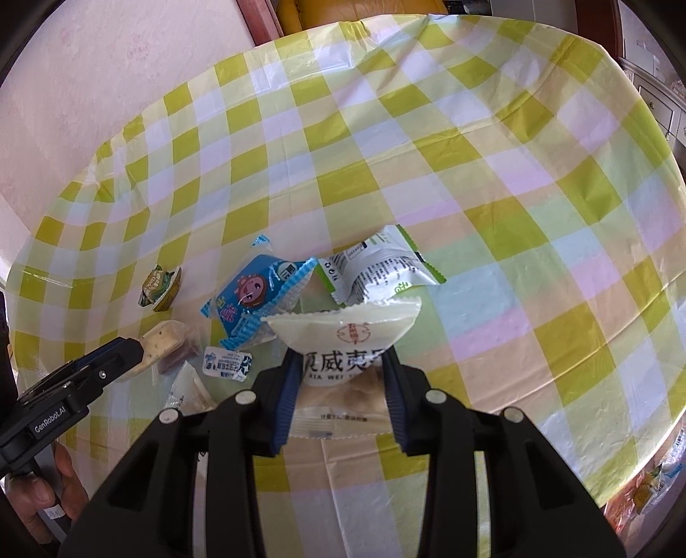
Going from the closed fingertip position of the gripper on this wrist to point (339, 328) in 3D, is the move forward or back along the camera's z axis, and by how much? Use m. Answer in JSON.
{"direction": "back", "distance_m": 0.034}

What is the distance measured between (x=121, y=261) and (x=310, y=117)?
1.191 feet

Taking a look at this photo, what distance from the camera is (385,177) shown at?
241mm

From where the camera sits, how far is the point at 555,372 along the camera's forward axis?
11.5 centimetres

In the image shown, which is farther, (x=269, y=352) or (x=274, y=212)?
(x=274, y=212)

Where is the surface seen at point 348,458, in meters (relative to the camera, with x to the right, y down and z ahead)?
(0.004, 0.098, 0.125)

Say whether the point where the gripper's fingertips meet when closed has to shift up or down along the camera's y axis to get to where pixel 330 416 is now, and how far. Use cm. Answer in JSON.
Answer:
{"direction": "down", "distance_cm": 2.1}

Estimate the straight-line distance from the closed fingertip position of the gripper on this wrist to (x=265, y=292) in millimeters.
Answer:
58

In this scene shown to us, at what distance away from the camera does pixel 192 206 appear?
0.316m

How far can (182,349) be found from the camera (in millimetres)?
181

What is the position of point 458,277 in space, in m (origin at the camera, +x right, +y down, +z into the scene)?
(0.080, -0.004, 0.168)

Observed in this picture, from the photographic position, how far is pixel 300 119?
0.324 m

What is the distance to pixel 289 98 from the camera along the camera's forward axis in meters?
0.335

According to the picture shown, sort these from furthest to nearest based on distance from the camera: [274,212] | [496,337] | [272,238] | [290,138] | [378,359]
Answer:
[290,138] > [274,212] > [272,238] > [496,337] > [378,359]

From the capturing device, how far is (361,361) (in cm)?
9.7

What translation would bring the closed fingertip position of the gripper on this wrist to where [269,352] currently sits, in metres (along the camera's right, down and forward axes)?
(-0.051, 0.011, 0.045)

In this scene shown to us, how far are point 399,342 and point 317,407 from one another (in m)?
0.073

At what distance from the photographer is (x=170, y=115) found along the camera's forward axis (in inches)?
12.99

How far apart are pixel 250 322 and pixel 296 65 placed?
0.416 m

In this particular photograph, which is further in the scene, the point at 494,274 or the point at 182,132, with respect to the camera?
the point at 182,132

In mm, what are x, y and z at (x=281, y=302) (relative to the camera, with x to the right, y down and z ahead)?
(-35, 12, 152)

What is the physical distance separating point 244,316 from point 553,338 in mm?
194

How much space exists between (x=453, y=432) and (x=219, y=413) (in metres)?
0.069

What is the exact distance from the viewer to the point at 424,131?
251mm

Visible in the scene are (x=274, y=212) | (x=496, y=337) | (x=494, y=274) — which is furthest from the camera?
(x=274, y=212)

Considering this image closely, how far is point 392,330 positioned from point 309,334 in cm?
3.3

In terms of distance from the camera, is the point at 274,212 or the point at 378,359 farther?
the point at 274,212
